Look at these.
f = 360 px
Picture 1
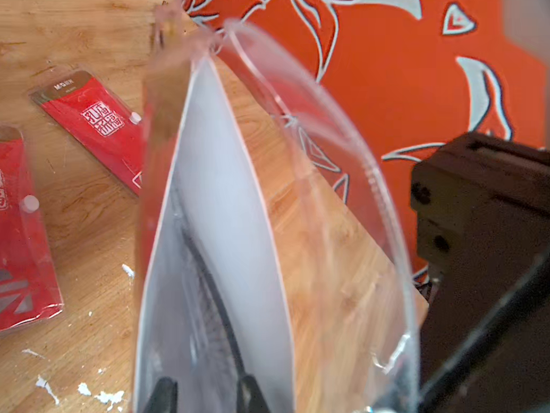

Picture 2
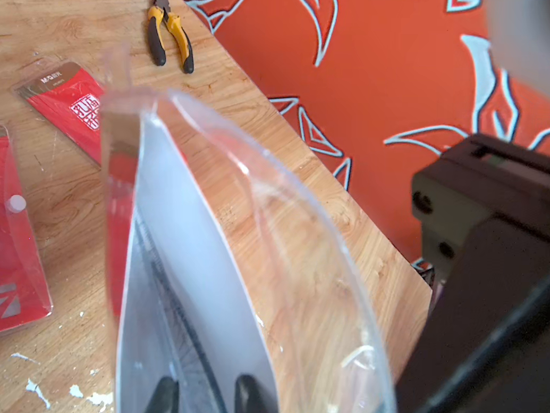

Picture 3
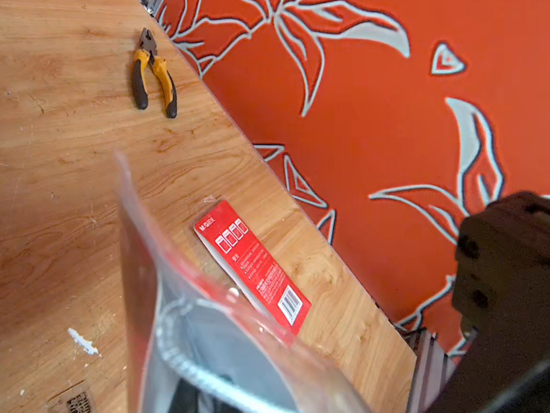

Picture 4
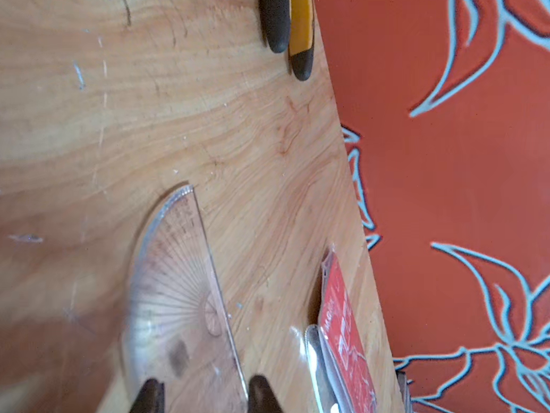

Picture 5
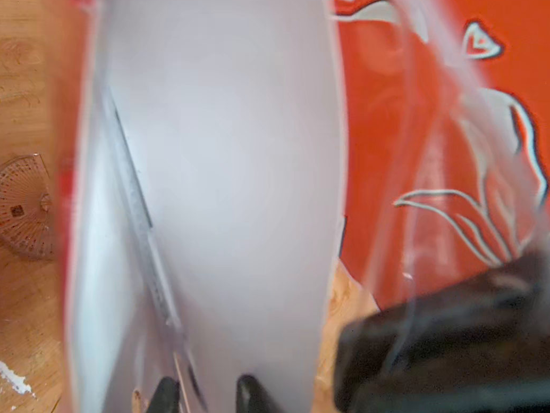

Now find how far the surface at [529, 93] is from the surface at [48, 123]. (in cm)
49.2 cm
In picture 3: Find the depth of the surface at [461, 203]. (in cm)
55.6 cm
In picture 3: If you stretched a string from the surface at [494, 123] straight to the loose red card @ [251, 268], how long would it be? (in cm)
35.3 cm
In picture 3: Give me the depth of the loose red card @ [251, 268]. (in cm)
41.5 cm
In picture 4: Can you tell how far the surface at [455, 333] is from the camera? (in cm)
55.5 cm
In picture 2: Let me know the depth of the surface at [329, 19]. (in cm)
57.7 cm
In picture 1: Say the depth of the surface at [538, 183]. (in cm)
11.7 cm
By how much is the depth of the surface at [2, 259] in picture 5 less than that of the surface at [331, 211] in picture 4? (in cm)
10.0 cm
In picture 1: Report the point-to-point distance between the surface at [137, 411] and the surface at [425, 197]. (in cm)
11.3 cm
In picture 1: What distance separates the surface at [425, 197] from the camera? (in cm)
13.9 cm
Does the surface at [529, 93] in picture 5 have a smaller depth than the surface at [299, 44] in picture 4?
no
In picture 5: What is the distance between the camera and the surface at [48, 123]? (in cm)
30.6 cm
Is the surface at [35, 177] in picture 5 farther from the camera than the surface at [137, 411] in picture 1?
yes
